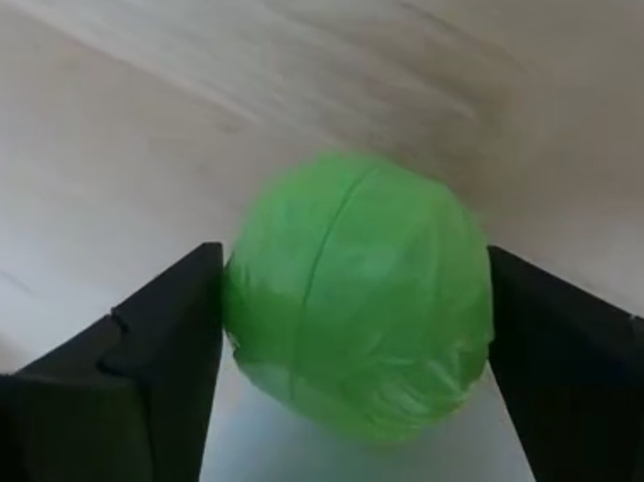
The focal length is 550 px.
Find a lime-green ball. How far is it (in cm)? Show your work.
Pixel: (360, 326)
Opposite edges: (238, 243), (486, 348)
Apparent size = √((486 − 238)² + (348 − 243)²) = 269 px
Physical size ≈ 4.4 cm
Depth = focal length × physical size / apparent size = 550 × 4.4 / 269 = 9.0 cm
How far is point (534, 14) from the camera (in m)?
0.10
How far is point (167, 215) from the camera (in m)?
0.15
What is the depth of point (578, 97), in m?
0.10
